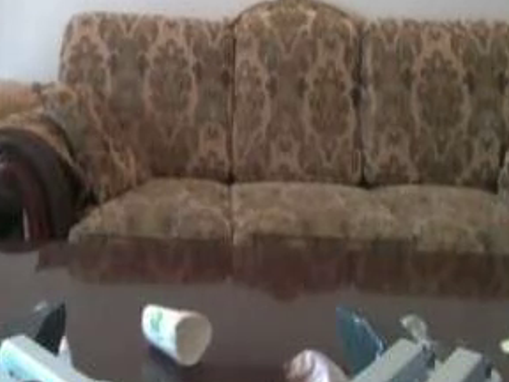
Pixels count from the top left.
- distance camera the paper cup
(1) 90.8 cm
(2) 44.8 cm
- (1) 90.8 cm
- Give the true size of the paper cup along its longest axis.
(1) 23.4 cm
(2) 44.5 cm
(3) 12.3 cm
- (3) 12.3 cm
